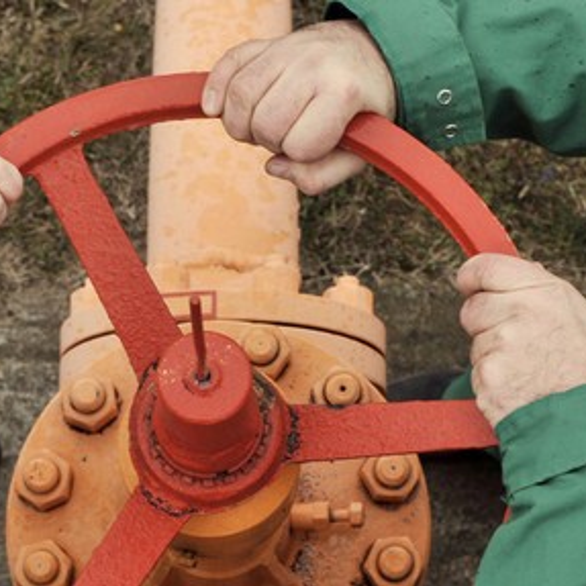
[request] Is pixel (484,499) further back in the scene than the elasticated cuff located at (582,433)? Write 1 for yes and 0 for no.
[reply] 1
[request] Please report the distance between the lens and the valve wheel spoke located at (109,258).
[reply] about 137 cm
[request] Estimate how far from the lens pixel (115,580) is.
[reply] about 135 cm
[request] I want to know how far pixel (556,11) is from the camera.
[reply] about 150 cm
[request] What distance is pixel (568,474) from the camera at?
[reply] about 133 cm
